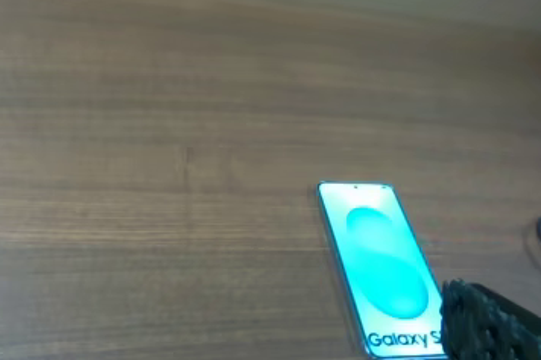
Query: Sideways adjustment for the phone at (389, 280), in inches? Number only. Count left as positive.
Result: -4.7
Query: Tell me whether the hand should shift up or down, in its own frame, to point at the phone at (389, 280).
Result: down
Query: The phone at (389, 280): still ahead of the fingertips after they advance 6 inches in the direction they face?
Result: Yep.
